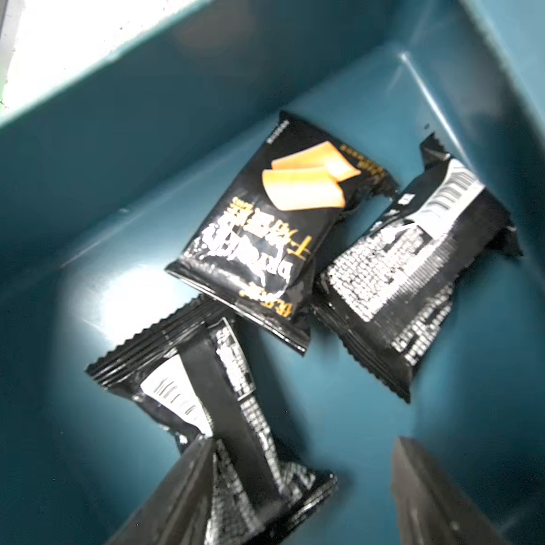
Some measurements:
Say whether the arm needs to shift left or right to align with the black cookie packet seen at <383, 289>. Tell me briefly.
I'm going with right.

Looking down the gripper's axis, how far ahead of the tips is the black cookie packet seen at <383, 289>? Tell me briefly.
The black cookie packet seen at <383, 289>: 0.032 m.

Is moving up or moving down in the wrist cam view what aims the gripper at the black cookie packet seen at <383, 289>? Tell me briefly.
In the picture, up.

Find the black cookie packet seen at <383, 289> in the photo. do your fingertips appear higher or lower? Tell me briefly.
In the photo, the fingertips appear lower than the black cookie packet seen at <383, 289>.

